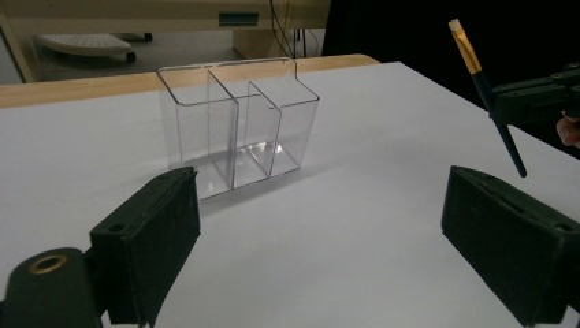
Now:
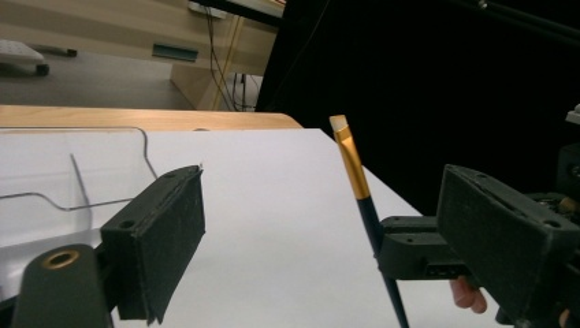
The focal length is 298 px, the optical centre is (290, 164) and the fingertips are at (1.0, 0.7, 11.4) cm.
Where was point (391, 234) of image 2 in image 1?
[501, 94]
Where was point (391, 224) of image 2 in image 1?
[500, 89]
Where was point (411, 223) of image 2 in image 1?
[516, 86]
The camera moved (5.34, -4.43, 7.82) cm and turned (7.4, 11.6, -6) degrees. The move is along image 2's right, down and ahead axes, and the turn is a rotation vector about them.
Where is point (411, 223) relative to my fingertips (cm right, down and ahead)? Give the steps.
Match in image 1: (516, 86)
Lens distortion: small
With the camera's turn undone = (516, 86) rotated by (-7.4, -11.6, 6) degrees = (433, 150)
Shift in y = 150 - 223 = -73 px
Pixels from centre = 150 - 164 = -14 px
Depth = (focal length * move down - pixels from centre * move ahead) / shift = (298 * (-4.43) - (-14) * 7.82) / (-73) = (-1320.14 - (-109.48)) / (-73) = -1210.66 / (-73) = 16.6 cm
Right of the camera = (x - centre x) * depth / focal length = (411 - 290) * 16.6 / 298 = 6.7 cm
Down from the camera = (y - centre y) * depth / focal length = (223 - 164) * 16.6 / 298 = 3.3 cm
From the fingertips = (right, down, depth) - fingertips = (6.7, 3.3, 16.6) - (1.0, 0.7, 11.4) = (5.7, 2.6, 5.2) cm
Between the fingers? no
